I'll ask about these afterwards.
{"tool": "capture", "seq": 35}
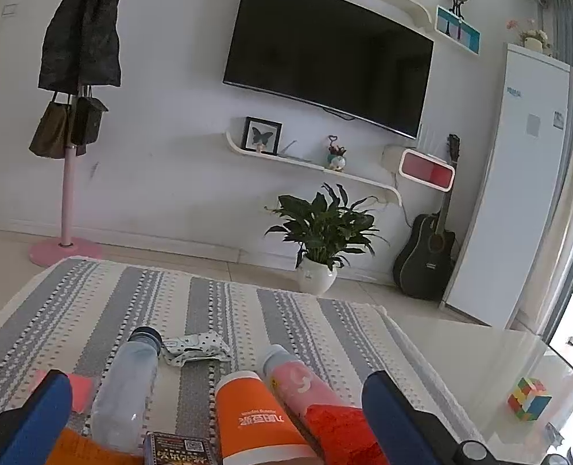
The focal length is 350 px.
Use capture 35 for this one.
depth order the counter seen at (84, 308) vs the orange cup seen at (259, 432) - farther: counter
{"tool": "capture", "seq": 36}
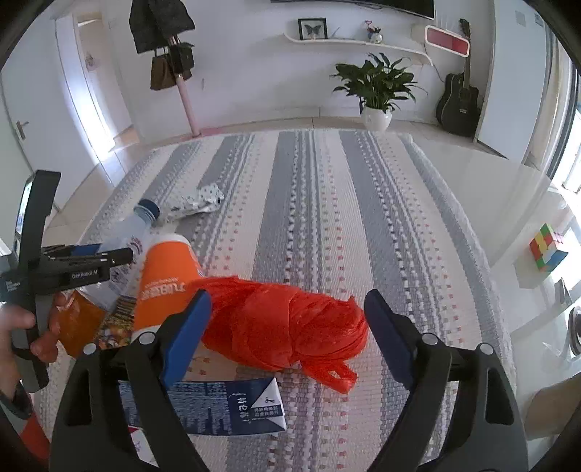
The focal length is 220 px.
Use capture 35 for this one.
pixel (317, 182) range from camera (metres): 1.9
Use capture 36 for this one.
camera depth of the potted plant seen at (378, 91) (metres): 1.0
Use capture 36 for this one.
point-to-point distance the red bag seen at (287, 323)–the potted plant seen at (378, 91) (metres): 1.3
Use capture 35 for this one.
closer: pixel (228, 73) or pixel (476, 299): pixel (228, 73)
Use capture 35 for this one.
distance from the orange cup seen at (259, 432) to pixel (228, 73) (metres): 1.6
